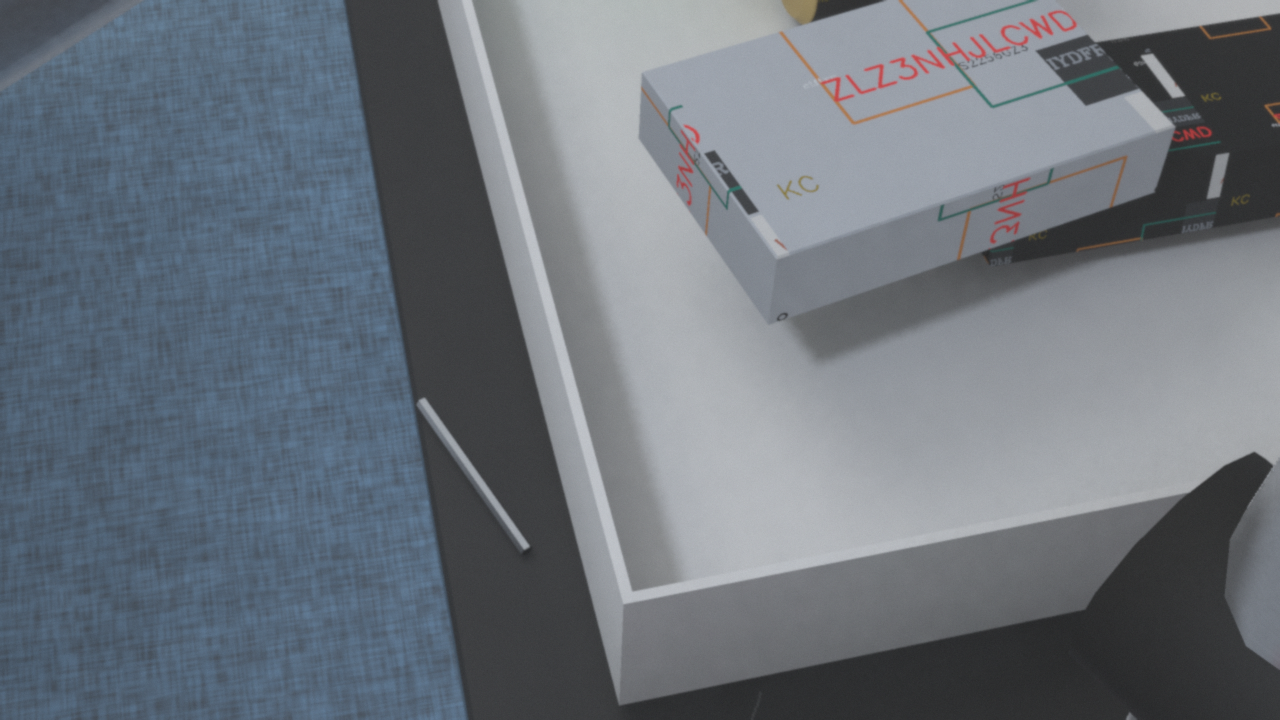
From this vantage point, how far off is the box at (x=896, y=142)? 76.6 cm
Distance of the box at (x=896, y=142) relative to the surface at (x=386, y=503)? 102.7 cm
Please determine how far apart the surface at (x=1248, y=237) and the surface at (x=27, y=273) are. 129.6 cm
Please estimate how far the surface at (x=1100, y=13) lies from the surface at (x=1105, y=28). 1.0 cm
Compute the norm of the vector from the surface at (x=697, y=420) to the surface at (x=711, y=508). 4.2 cm
